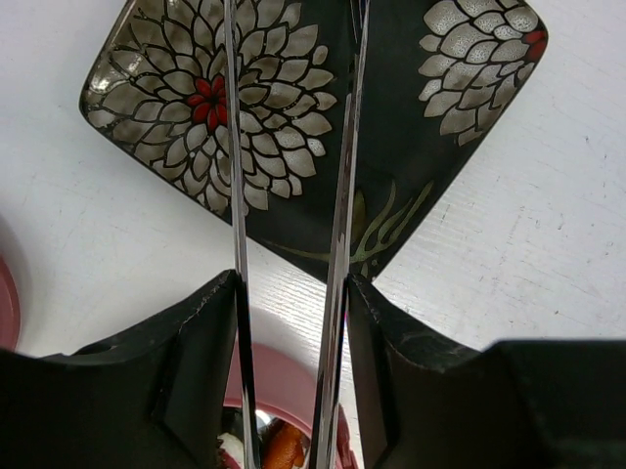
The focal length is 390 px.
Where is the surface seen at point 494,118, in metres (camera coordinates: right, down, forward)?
(0.107, -0.068, 0.215)

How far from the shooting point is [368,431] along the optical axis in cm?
9.3

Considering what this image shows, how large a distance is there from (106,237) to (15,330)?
0.077 m

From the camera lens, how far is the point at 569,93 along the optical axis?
24.4 cm

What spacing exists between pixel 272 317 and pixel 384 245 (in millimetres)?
89

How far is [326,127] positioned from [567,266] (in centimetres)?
19.8

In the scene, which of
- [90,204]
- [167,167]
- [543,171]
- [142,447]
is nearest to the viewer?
[142,447]

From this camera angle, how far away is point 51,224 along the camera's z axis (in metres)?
0.232

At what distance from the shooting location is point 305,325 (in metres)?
0.261

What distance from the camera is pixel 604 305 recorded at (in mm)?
279

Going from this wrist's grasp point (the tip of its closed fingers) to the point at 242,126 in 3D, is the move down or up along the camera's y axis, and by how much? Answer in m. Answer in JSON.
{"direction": "up", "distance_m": 0.081}

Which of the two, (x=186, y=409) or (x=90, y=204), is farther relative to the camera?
(x=90, y=204)

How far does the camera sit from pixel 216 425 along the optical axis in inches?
4.49

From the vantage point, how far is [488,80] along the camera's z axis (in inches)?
8.61

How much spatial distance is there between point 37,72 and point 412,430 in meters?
0.260

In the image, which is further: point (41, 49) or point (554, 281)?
point (554, 281)

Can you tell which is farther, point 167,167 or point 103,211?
point 103,211

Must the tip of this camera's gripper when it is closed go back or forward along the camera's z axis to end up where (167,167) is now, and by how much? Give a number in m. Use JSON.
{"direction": "forward", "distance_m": 0.060}

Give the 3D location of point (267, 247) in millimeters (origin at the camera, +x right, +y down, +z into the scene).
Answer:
(-22, 6, 224)

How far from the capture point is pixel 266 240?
8.84 inches

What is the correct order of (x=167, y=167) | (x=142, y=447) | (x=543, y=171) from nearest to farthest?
(x=142, y=447) → (x=167, y=167) → (x=543, y=171)

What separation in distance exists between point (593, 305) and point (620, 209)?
71 mm

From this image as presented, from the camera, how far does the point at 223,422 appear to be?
0.232 meters

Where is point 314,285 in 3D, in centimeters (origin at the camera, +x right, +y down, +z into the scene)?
(0.6, 3.2, 25.5)

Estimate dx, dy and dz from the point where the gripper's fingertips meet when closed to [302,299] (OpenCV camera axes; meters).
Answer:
(0.003, 0.024, 0.107)

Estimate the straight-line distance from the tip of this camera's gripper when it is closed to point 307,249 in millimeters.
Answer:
82

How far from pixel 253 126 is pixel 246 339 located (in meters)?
0.125
